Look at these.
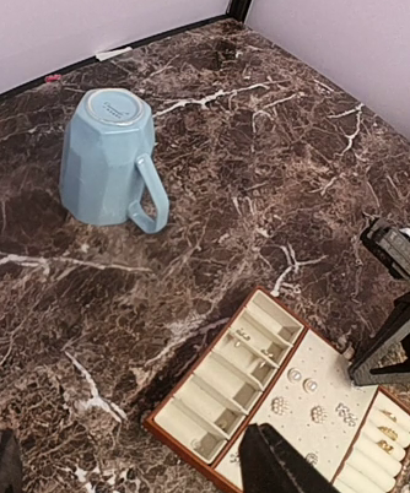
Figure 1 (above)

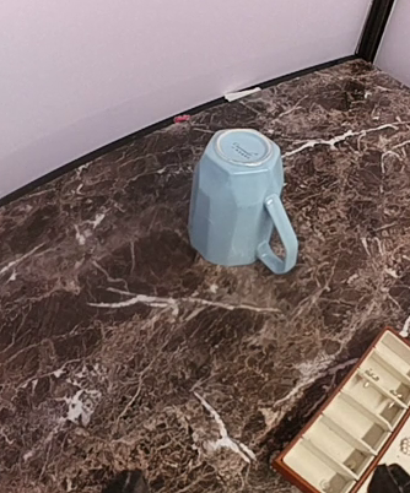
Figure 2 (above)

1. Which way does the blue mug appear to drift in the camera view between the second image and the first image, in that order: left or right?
left
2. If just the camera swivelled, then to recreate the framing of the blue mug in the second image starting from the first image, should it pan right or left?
left
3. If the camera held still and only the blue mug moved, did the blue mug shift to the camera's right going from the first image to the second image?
yes
